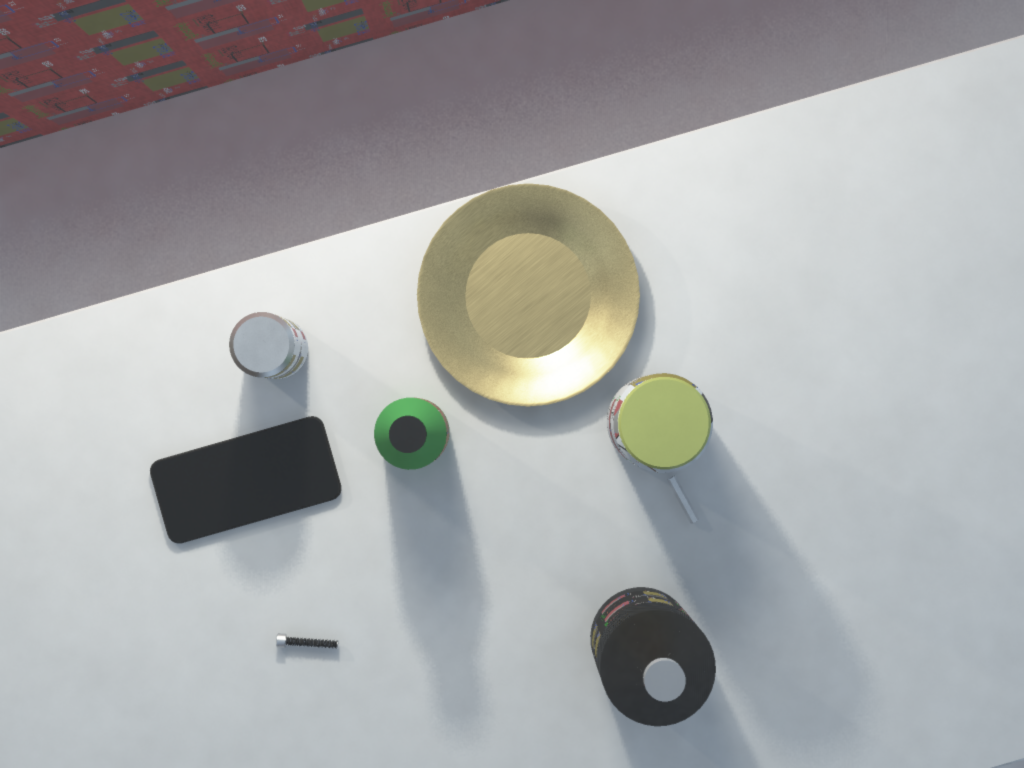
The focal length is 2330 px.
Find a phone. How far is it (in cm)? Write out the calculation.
Position in the image: (245, 479)
Edge pixels: (159, 504), (332, 454)
Apparent size = sqrt((332 - 159)^2 + (504 - 454)^2) = 180 px
Physical size: about 15.4 cm
Depth = focal length * physical size / apparent size = 2330 * 15.4 / 180 = 199.3 cm
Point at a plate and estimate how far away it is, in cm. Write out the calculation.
Position in the image: (528, 294)
Edge pixels: (449, 216), (606, 373)
Apparent size = sqrt((606 - 449)^2 + (373 - 216)^2) = 222 px
Physical size: about 18.9 cm
Depth = focal length * physical size / apparent size = 2330 * 18.9 / 222 = 198.4 cm
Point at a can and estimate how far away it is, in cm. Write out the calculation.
Position in the image: (268, 346)
Edge pixels: (268, 312), (268, 377)
Apparent size = 377 - 312 = 65 px
Physical size: about 5.2 cm
Depth = focal length * physical size / apparent size = 2330 * 5.2 / 65 = 186.4 cm
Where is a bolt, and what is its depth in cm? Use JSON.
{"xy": [304, 642], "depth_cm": 199.8}
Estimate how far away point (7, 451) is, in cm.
200.9
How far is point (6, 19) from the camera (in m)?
2.15
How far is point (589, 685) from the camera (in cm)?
200.7
